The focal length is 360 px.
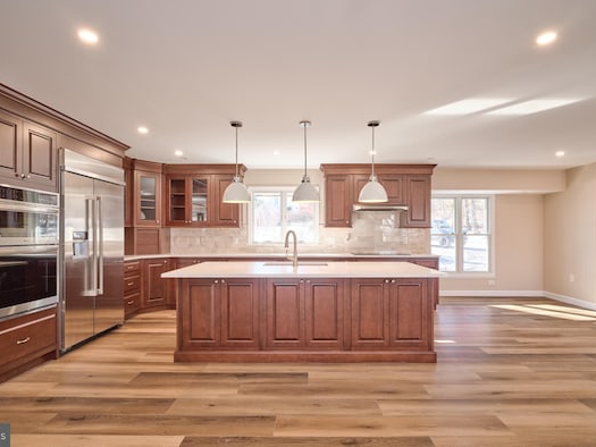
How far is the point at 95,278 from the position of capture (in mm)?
3938

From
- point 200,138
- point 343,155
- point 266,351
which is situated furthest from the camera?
point 343,155

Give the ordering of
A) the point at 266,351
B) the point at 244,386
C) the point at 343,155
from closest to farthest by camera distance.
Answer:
the point at 244,386, the point at 266,351, the point at 343,155

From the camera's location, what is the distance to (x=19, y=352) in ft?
9.85

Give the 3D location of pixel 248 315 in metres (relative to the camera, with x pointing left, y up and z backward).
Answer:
(0.48, -0.88, -3.43)

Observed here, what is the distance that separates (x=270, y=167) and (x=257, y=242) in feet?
4.39

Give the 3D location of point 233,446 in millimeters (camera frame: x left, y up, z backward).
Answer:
(374, -1292, -2076)

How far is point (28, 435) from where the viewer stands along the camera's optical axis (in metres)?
2.19

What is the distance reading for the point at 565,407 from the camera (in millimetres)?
2485

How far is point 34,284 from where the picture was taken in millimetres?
3154

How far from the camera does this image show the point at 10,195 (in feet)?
9.57

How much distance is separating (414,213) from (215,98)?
3.99 metres

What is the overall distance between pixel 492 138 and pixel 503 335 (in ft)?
7.65

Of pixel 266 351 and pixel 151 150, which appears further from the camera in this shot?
pixel 151 150

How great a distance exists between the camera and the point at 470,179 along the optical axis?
249 inches

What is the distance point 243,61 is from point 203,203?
394cm

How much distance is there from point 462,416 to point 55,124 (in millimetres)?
4225

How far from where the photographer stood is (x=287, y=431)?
2.22 metres

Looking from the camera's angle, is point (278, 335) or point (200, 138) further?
point (200, 138)

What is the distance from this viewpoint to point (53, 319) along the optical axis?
3.42 metres

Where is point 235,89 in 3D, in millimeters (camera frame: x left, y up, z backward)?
(493, 1063, -2830)

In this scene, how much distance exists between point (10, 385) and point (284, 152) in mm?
3792
